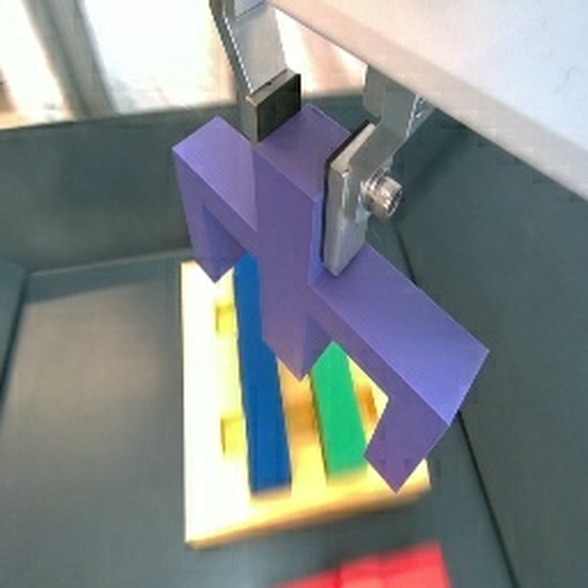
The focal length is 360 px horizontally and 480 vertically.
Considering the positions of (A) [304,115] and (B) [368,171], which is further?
(A) [304,115]

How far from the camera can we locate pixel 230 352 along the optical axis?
15.30 inches

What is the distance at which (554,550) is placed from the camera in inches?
12.84

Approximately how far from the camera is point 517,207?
1.355 feet

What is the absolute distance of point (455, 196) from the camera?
0.47m

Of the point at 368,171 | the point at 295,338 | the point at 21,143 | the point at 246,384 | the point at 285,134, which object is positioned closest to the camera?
the point at 368,171

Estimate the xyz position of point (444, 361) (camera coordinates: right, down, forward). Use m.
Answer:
(0.056, 0.018, 0.128)

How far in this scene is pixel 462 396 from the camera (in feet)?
0.40

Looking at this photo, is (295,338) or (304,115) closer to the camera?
(304,115)

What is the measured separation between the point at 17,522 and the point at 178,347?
0.20m

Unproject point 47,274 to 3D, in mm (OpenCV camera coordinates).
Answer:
(-331, -20, 489)

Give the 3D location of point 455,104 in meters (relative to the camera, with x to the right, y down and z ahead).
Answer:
(0.032, -0.027, 0.068)

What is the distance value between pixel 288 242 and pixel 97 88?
453mm

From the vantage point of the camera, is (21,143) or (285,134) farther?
(21,143)

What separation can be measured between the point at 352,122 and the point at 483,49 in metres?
0.41

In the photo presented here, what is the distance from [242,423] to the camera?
361mm

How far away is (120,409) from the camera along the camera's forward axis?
41.3 cm

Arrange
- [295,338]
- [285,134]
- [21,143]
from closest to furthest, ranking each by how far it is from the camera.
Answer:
[285,134] → [295,338] → [21,143]

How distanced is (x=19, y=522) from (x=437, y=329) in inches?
16.97

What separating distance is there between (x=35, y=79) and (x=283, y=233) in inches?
19.50

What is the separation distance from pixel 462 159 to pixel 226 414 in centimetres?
39.1

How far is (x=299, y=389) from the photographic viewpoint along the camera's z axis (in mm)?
373

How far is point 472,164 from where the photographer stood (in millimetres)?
466
